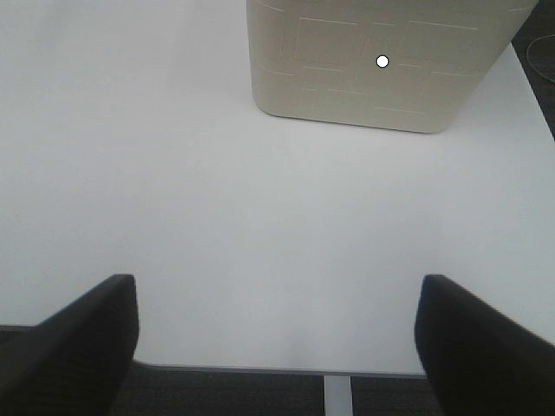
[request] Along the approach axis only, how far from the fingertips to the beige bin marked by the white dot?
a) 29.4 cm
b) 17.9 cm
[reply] a
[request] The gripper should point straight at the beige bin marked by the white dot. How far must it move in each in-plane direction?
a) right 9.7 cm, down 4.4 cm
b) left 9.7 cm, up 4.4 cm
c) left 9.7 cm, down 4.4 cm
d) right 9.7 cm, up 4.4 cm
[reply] d
